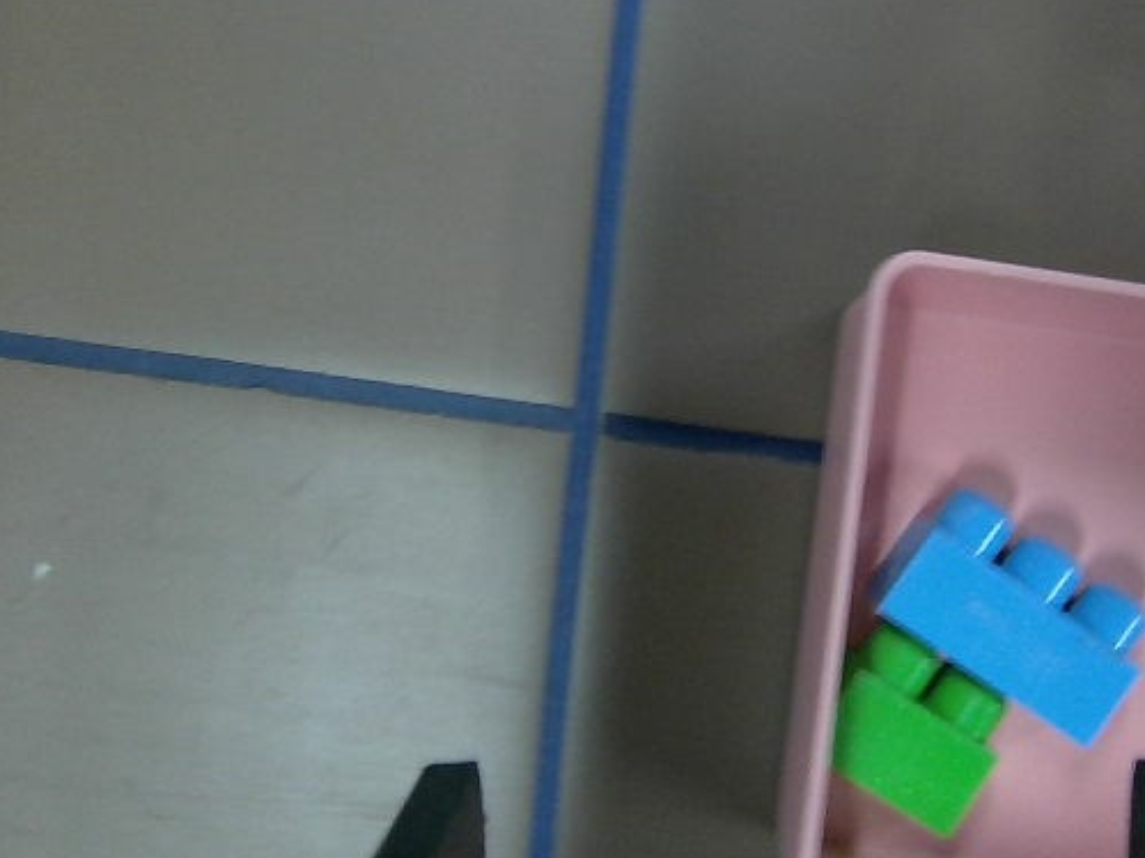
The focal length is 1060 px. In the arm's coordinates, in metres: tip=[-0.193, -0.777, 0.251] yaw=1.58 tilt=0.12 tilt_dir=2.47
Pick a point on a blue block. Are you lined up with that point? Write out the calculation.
Blue block: at (1003, 622)
Where the gripper would land: (720, 529)
Error right in the picture ≈ 0.102 m
Error up in the picture ≈ -0.032 m
Picture right, in the arm's axes = (cos(yaw), sin(yaw)) = (cos(1.58), sin(1.58)) = (-0.009, 1.000)
Picture up, in the arm's axes = (-sin(yaw), cos(yaw)) = (-1.000, -0.009)
Move = error right * picture right + error up * picture up = 0.102 * (-0.009, 1.000) + (-0.032) * (-1.000, -0.009) = (0.031, 0.102) m
Goal = tip + move = (-0.193, -0.777) + (0.031, 0.102) = (-0.162, -0.675) m
Length of the move = sqrt(0.031^2 + 0.102^2) = 0.107 m
Lined up (within 0.02 m)? 0.107 >= 0.02, so no
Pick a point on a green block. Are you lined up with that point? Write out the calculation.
Green block: at (896, 749)
Where the gripper would land: (720, 529)
Error right in the picture ≈ 0.061 m
Error up in the picture ≈ -0.078 m
Picture right, in the arm's axes = (cos(yaw), sin(yaw)) = (cos(1.58), sin(1.58)) = (-0.009, 1.000)
Picture up, in the arm's axes = (-sin(yaw), cos(yaw)) = (-1.000, -0.009)
Move = error right * picture right + error up * picture up = 0.061 * (-0.009, 1.000) + (-0.078) * (-1.000, -0.009) = (0.077, 0.062) m
Goal = tip + move = (-0.193, -0.777) + (0.077, 0.062) = (-0.116, -0.715) m
Length of the move = sqrt(0.077^2 + 0.062^2) = 0.099 m
Lined up (within 0.02 m)? 0.099 >= 0.02, so no
